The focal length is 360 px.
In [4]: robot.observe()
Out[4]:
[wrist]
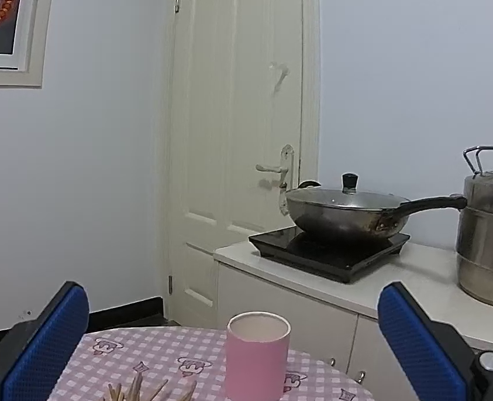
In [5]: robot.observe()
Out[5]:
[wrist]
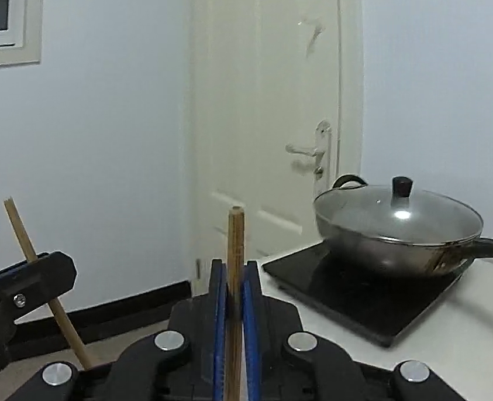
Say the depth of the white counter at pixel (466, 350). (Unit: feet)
1.4 ft.
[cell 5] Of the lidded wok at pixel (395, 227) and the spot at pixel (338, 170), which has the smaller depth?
The lidded wok at pixel (395, 227).
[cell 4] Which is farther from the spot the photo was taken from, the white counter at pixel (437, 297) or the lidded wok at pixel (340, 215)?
The lidded wok.
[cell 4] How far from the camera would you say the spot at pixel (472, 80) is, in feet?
2.7 ft.
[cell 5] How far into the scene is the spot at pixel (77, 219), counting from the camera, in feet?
4.9 ft.
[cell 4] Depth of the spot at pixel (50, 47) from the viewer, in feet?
4.6 ft.
